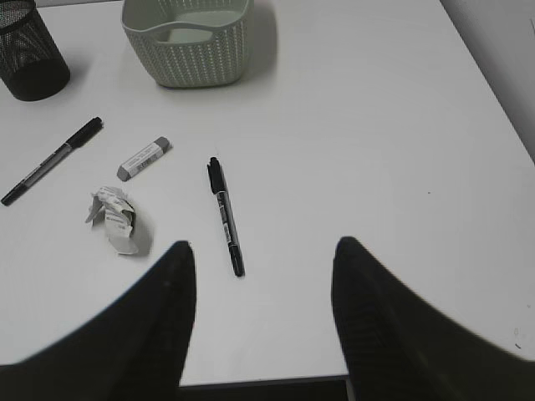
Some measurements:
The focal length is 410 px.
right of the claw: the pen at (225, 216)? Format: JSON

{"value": false}

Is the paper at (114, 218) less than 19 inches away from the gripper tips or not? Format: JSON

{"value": true}

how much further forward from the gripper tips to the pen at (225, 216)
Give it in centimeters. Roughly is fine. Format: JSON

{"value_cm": 25}

